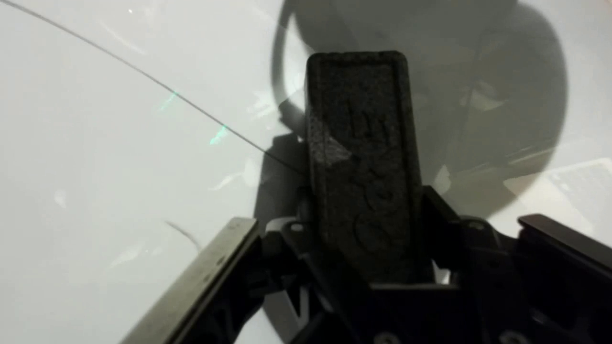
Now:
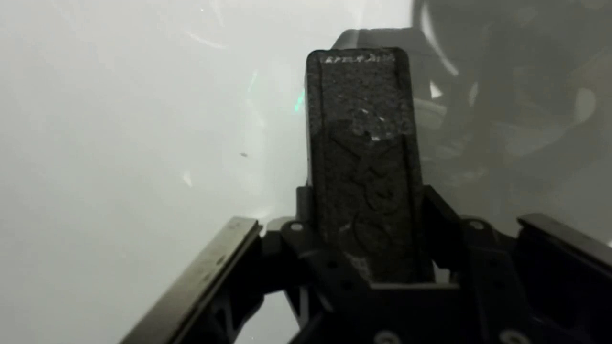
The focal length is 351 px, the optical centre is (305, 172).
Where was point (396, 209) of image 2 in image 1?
moved
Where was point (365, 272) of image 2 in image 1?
moved
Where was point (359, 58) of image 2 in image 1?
moved
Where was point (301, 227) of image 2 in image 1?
on the gripper
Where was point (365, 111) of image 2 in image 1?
moved
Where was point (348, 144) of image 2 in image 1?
moved
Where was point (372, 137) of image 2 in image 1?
moved
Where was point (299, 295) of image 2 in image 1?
on the gripper
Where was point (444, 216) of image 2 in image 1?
on the gripper
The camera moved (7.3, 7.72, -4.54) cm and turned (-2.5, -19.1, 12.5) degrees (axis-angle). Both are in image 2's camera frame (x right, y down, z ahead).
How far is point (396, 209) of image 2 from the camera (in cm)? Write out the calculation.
Same point in image 1: it moved, so can't triangulate
Depth ~ 14.1 cm
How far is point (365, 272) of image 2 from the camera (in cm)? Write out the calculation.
Same point in image 1: it moved, so can't triangulate
Depth ~ 13.8 cm
